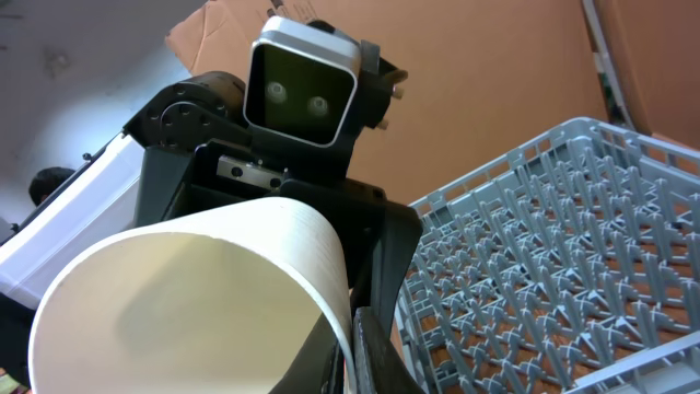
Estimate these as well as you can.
more distant: the spot at (560, 305) or the spot at (128, 20):
the spot at (128, 20)
the spot at (51, 259) depth (from camera):
26.7 cm
the spot at (298, 373) distance from viewpoint:
6.1 cm
the spot at (51, 259) distance from the spot at (298, 373):
29.9 cm
measured depth of the spot at (431, 58):
72.7 cm
the spot at (487, 273) depth (from camera):
63.3 cm
depth to the spot at (79, 76):
289.7 cm
